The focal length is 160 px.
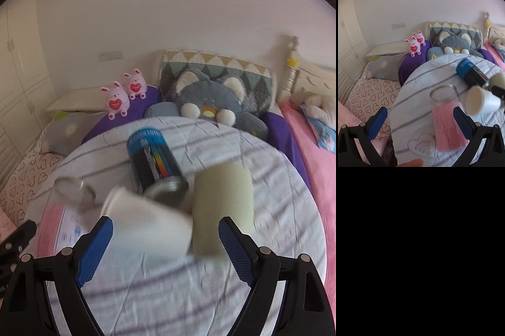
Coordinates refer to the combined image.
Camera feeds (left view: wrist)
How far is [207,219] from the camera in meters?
0.15

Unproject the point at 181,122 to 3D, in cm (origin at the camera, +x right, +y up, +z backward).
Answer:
(3.0, 10.4, -35.5)

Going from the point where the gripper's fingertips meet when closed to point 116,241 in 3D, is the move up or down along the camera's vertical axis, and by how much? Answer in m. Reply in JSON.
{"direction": "down", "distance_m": 0.030}

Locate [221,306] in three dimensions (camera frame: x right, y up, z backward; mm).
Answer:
(65, -160, -125)

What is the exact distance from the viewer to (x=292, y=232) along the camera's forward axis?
0.18 m

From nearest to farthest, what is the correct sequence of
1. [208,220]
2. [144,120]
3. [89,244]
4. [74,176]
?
[89,244], [208,220], [74,176], [144,120]

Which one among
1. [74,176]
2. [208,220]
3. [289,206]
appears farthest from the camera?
[74,176]

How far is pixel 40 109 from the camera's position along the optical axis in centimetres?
128.9

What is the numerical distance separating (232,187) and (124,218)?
0.376 feet

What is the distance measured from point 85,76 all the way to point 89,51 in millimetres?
275

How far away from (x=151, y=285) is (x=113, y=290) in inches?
1.88

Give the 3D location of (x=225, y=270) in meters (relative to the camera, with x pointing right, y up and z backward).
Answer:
(0.071, -0.124, -0.158)

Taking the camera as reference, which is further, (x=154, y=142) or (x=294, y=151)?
(x=294, y=151)

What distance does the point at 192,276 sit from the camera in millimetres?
156

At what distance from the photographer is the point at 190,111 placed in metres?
0.74

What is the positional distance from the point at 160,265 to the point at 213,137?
0.843 ft

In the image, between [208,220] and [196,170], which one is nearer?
[208,220]

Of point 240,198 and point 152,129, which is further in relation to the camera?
point 152,129

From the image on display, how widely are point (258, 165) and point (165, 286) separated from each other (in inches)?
9.92

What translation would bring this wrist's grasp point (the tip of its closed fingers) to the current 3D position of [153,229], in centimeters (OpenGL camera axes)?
(-1.3, -1.4, -1.7)

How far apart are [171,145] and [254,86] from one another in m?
0.75

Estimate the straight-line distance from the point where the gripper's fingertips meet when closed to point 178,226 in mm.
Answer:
29

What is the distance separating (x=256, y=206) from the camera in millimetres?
213

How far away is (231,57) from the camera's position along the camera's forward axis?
2.466ft

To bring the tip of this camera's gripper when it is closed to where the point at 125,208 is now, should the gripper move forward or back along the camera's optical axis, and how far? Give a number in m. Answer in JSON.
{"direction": "forward", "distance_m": 0.022}

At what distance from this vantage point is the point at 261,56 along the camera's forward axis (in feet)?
2.26

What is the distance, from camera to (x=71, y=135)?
2.835 feet
